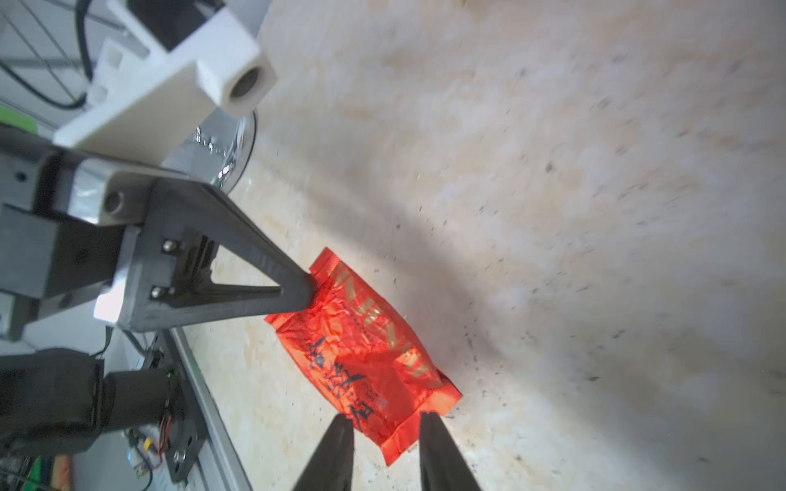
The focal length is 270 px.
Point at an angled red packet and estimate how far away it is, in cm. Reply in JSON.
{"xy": [353, 346], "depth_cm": 13.1}
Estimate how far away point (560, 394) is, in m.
0.142
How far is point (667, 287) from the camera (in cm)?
12.7
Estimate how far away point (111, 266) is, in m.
0.111
